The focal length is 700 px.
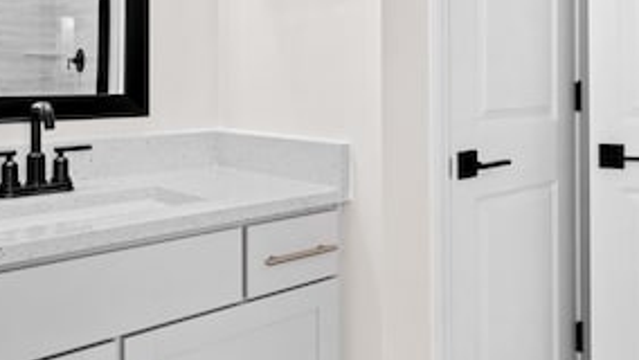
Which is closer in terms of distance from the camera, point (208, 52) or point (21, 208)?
point (21, 208)

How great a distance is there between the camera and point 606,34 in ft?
6.46

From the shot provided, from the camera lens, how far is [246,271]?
5.38 feet

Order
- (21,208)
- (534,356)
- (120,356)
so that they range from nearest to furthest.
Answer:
1. (120,356)
2. (21,208)
3. (534,356)

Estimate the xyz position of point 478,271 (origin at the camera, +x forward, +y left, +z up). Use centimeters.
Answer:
(190, -43, -24)

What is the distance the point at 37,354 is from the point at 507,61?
4.38 feet

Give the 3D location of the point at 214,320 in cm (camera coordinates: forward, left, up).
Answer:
(159, 21, -29)

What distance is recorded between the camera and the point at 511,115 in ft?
6.46

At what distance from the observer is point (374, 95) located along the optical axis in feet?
5.55

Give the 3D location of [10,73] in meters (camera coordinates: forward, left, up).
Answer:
(1.92, 0.78, 0.28)

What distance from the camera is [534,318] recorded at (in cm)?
210

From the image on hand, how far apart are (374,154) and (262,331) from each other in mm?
479

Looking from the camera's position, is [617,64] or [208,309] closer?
[208,309]

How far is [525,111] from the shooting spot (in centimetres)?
201

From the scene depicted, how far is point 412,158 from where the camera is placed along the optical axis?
5.68 feet

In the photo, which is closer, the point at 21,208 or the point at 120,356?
the point at 120,356

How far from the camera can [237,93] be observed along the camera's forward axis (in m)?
2.19

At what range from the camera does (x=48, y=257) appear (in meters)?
1.37

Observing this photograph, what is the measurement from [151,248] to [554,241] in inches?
49.7

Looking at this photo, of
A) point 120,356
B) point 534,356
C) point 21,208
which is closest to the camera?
point 120,356

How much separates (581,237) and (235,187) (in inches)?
46.0

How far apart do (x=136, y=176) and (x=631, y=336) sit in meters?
1.52

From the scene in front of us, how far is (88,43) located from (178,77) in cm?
28
